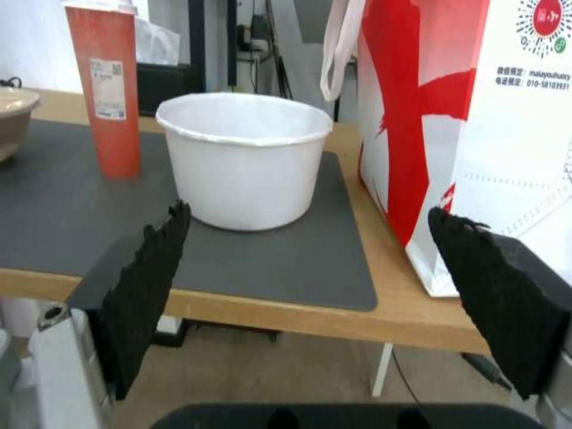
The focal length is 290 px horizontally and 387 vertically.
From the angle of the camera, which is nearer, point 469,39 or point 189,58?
point 469,39

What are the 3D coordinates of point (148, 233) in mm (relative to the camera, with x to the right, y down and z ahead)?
(-46, 5, 97)

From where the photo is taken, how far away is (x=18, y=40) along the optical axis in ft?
2.82

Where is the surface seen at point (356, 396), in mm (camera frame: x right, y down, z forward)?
(280, 543, 1142)

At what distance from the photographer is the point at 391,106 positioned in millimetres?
333

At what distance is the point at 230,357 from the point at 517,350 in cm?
124.6

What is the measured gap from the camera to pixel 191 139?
303mm

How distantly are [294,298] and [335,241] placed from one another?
0.11 meters

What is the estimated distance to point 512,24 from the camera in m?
0.21

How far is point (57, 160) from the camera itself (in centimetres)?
48.7

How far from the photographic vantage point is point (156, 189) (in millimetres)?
443

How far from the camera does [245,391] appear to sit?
1113 millimetres

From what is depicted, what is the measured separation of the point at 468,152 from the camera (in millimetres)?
247

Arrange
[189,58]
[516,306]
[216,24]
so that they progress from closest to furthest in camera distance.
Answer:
[516,306] < [189,58] < [216,24]

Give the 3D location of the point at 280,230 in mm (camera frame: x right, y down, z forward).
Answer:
(-7, 15, 370)

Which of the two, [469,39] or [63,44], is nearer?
[469,39]

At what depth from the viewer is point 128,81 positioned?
405 millimetres

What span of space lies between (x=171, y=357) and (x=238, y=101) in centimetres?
98.7

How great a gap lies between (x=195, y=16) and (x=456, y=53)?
0.90 metres

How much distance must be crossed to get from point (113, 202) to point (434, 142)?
1.322 ft

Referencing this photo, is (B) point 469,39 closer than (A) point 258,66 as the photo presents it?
Yes

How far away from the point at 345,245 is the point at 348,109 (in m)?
2.82

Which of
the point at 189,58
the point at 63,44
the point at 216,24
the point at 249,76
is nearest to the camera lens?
the point at 63,44
